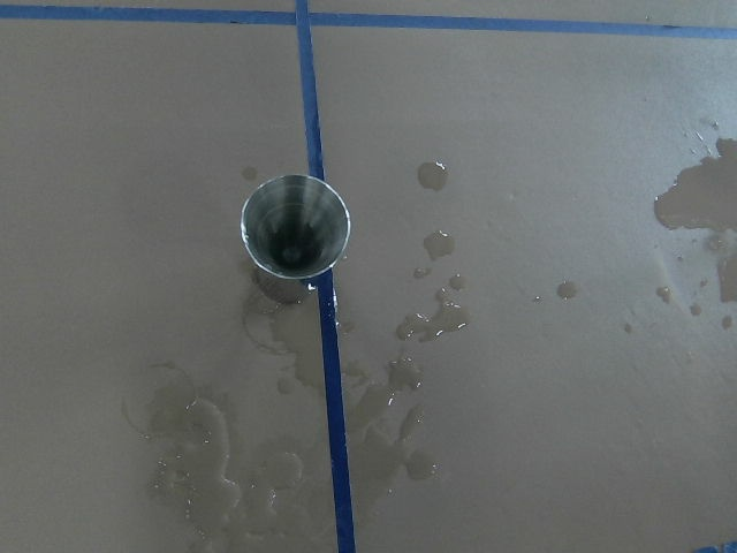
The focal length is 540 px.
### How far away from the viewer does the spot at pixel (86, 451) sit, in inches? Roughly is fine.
12

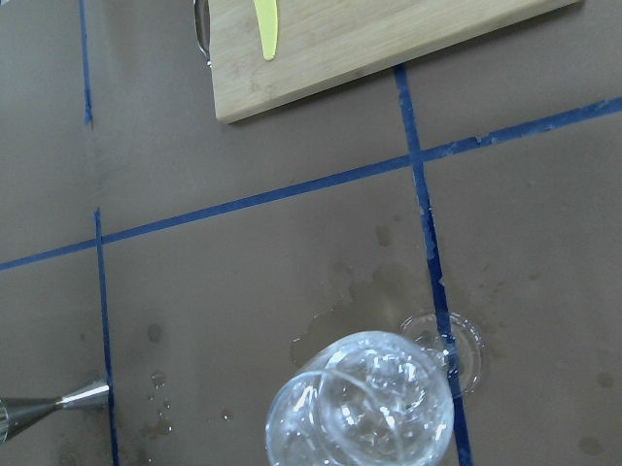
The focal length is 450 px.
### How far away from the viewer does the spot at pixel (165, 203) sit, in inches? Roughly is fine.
20

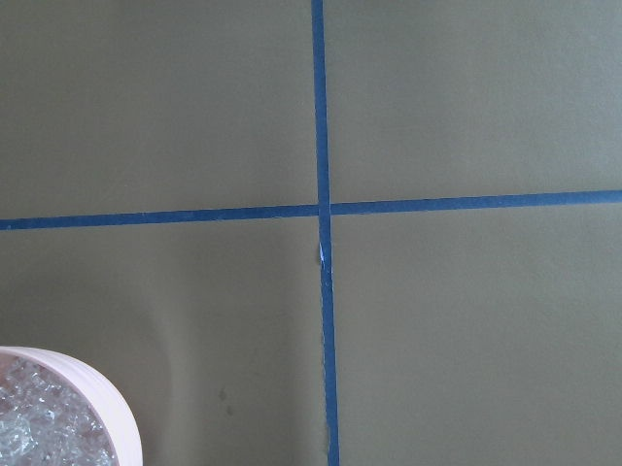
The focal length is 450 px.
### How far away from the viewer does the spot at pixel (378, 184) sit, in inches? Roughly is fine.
15

